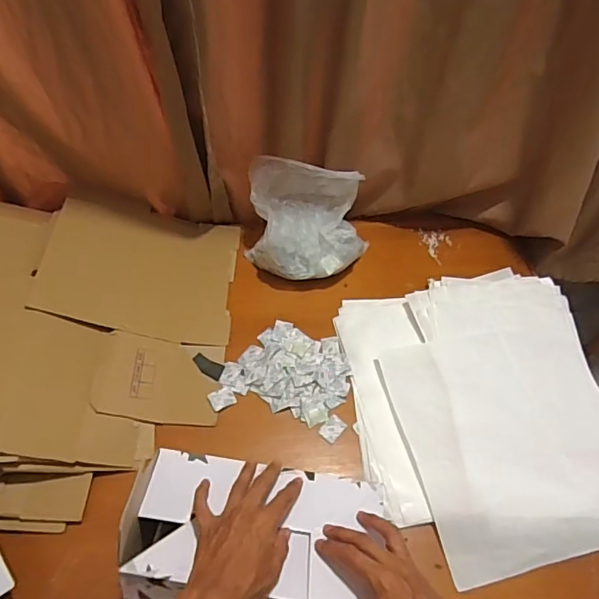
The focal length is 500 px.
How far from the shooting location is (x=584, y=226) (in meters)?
0.969

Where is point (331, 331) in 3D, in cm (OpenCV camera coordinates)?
(5.6, 5.4, 86.9)

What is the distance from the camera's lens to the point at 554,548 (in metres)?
0.669

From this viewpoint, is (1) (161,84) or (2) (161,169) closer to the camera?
(1) (161,84)

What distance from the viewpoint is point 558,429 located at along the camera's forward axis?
0.751 m

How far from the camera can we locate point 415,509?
689mm

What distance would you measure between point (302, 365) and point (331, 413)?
0.087m

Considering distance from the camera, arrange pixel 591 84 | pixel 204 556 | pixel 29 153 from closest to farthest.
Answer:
pixel 204 556, pixel 591 84, pixel 29 153

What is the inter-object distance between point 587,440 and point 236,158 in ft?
2.347

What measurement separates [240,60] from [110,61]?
0.176m

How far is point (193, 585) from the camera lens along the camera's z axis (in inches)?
18.53

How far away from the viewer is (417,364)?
0.806 meters

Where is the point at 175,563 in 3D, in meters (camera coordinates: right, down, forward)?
(-0.130, 0.277, 0.527)

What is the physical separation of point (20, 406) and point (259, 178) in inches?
20.03

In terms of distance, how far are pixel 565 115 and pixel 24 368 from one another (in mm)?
857

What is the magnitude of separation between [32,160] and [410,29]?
63.9 cm

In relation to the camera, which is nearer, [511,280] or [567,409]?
[567,409]

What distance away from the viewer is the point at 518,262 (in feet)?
3.106

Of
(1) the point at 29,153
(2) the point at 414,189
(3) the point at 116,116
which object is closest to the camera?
(3) the point at 116,116

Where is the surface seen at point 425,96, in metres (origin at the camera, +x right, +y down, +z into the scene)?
(0.194, -0.312, 0.775)

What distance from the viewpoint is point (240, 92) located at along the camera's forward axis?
764 millimetres

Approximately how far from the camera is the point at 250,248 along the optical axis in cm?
97.0
